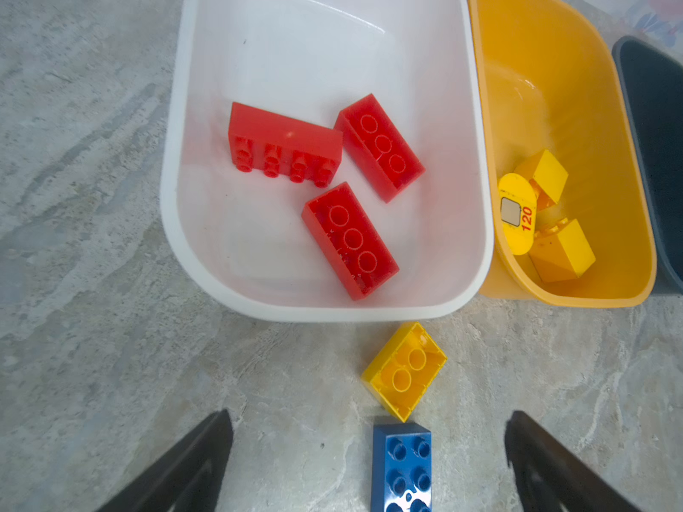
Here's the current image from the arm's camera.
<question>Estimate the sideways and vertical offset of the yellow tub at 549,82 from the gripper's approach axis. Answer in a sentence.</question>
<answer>In the end effector's frame, pointing the fingers straight at the yellow tub at 549,82 calls for a shift of 19.2cm right and 11.0cm up.</answer>
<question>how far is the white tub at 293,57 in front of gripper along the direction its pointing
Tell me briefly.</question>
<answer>Something like 19.4cm.</answer>
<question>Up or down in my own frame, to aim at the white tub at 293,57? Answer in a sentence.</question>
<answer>It has to go up to point at the white tub at 293,57.</answer>
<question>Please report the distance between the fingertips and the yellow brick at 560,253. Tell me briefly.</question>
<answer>22.3cm in a straight line.</answer>
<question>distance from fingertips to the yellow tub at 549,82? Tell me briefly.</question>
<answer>35.6cm, roughly.</answer>
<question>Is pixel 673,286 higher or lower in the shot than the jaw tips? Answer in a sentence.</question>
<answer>Pixel 673,286 is higher in the shot.</answer>
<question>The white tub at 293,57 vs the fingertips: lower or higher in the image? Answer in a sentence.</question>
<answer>In the image, the white tub at 293,57 appears higher than the fingertips.</answer>
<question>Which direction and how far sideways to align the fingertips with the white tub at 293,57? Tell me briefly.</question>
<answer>From here, 5.3cm left.</answer>
